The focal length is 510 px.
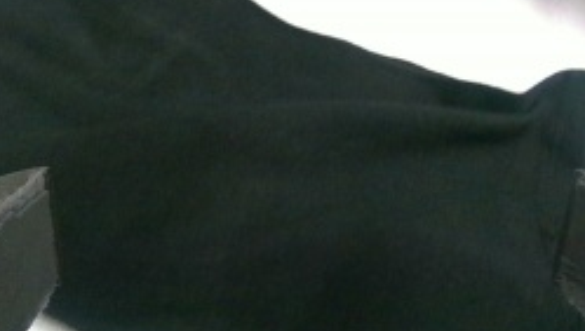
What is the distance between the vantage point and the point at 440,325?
18.7 cm

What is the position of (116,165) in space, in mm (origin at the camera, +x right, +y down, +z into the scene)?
(-73, 0, 208)

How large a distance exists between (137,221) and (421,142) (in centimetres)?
12.7

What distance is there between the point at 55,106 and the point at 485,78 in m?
0.207

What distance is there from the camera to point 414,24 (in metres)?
0.279

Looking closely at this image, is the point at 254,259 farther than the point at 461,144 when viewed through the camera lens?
No

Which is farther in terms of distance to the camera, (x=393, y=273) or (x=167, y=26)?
(x=167, y=26)

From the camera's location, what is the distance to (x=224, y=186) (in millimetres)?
207

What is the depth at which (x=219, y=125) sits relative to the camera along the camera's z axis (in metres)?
0.223

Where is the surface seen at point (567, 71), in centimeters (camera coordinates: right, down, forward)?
(13.7, -4.7, 26.2)

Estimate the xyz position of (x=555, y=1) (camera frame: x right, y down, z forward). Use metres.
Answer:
(0.152, -0.095, 0.301)

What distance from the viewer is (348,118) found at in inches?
9.12

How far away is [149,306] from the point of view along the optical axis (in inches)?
7.02

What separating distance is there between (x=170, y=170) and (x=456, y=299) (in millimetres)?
122

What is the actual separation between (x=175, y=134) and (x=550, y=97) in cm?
17.8

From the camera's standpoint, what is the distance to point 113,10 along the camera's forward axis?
25.1 cm

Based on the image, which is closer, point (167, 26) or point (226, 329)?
point (226, 329)

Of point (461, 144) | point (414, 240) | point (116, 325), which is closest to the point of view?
point (116, 325)

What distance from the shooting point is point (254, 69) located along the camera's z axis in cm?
24.4

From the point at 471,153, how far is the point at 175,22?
15.5 cm

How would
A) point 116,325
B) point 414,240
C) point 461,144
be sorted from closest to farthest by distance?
point 116,325
point 414,240
point 461,144

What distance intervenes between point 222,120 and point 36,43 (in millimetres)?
99

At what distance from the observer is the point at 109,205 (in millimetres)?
197
